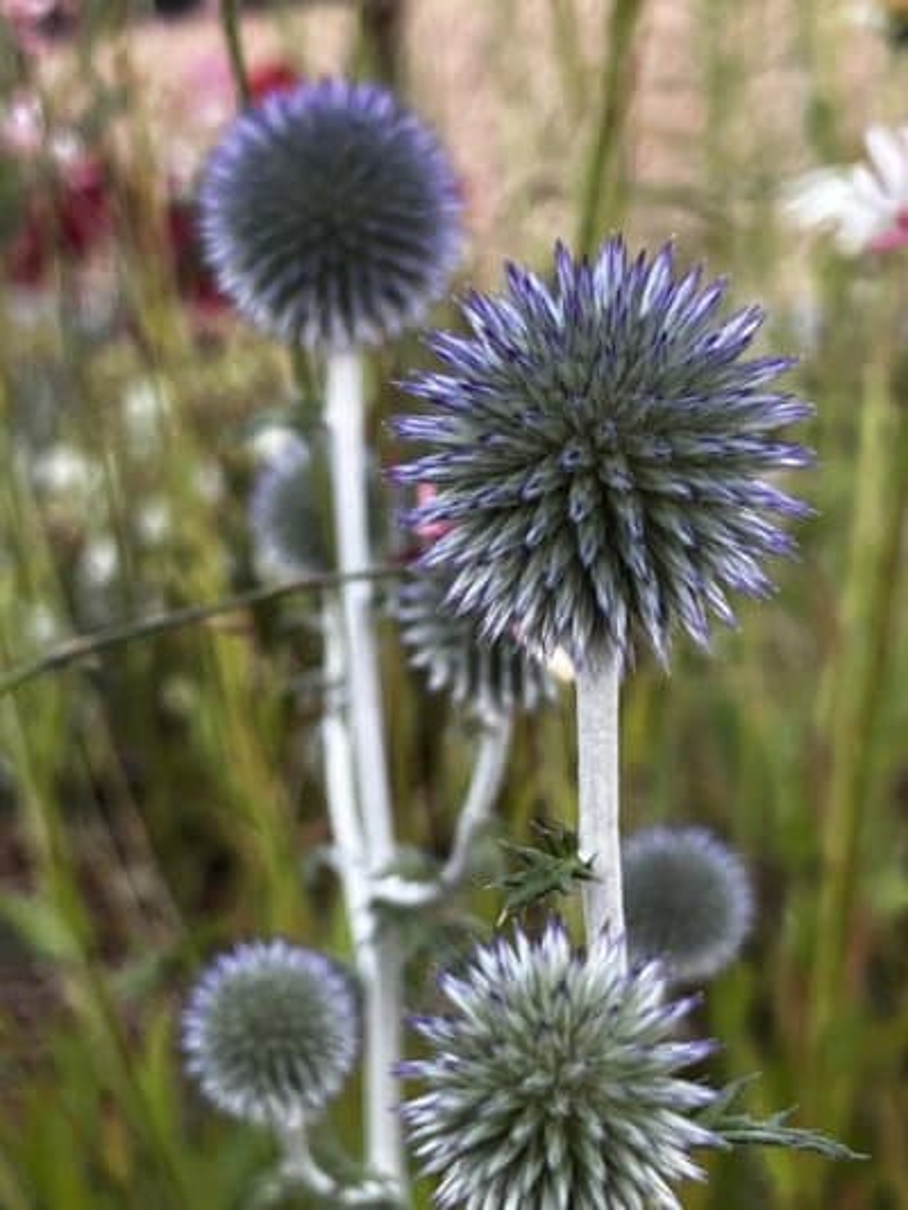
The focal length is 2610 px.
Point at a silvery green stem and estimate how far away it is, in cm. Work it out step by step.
Pixel: (366, 754)
Edges: (346, 353), (400, 1183)
Size in the image = sqrt((400 - 346)^2 + (1183 - 353)^2) = 832 px
True size ≈ 13.0 cm
Depth = focal length * true size / size in the image = 2610 * 13.0 / 832 = 40.8 cm
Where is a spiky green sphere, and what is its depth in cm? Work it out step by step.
Pixel: (604, 457)
Edges: (577, 666), (623, 244)
Size in the image = sqrt((623 - 577)^2 + (666 - 244)^2) = 424 px
True size ≈ 4.3 cm
Depth = focal length * true size / size in the image = 2610 * 4.3 / 424 = 26.5 cm
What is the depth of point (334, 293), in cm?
41.7
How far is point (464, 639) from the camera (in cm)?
38.2
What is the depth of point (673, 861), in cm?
38.1
